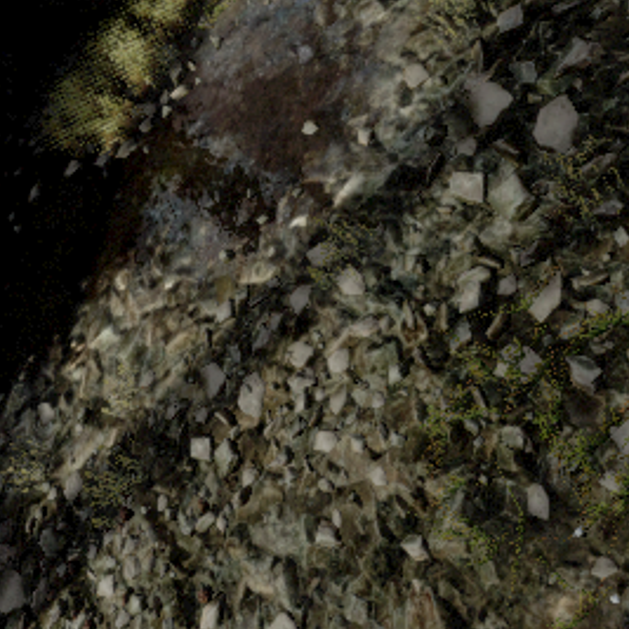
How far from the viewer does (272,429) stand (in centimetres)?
394

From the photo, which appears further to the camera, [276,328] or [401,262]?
[276,328]

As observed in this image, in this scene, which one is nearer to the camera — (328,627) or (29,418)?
(328,627)

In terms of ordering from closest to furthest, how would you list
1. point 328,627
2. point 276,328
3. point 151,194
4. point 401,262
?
1. point 328,627
2. point 401,262
3. point 276,328
4. point 151,194

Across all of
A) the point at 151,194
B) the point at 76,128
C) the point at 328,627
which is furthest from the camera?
the point at 76,128

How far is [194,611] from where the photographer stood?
3972mm

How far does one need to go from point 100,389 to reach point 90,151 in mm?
1942

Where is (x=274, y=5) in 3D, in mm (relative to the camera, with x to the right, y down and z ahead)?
(-282, -2157, 4941)

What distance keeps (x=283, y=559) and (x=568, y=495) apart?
1368 millimetres

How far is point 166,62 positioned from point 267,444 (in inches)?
115

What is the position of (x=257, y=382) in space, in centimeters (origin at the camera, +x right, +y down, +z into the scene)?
(-28, 31, 409)

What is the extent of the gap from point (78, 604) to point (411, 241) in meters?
2.60

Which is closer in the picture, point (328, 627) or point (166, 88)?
point (328, 627)

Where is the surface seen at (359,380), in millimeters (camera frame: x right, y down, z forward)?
(221, 273, 3722)

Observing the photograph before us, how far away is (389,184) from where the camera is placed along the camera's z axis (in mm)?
3916

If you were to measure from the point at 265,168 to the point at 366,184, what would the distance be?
0.80 meters

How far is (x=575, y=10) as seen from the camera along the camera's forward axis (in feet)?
11.4

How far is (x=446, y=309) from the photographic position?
11.6 ft

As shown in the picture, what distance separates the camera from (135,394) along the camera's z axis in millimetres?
4656

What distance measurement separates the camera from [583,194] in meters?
3.25

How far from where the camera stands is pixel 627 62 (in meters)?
3.25

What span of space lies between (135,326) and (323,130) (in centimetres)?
169

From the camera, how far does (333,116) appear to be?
4.30 meters
